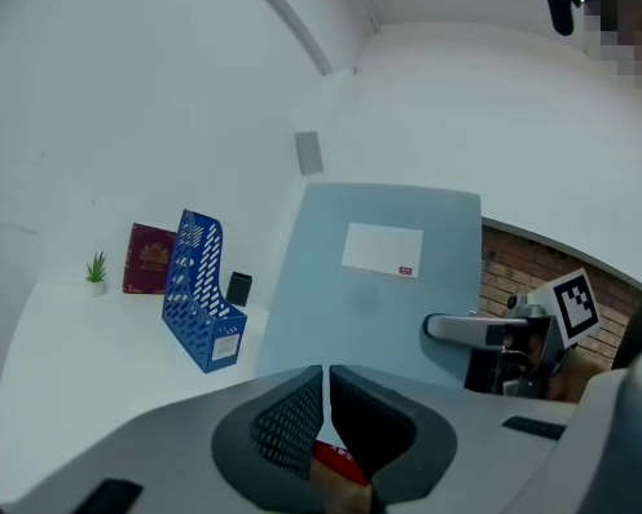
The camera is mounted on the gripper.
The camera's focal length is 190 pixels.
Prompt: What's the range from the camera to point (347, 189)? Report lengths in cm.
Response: The camera is 25.3 cm from point (347, 189).

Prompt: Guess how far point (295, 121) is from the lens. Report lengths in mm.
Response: Point (295, 121) sits about 903 mm away.

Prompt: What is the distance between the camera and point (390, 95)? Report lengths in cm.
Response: Roughly 92.3 cm from the viewpoint.

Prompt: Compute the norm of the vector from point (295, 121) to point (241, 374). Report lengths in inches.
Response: Somewhere around 43.3 in.

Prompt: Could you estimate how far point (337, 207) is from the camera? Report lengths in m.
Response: The camera is 0.250 m from point (337, 207).

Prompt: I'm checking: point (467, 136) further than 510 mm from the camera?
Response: yes

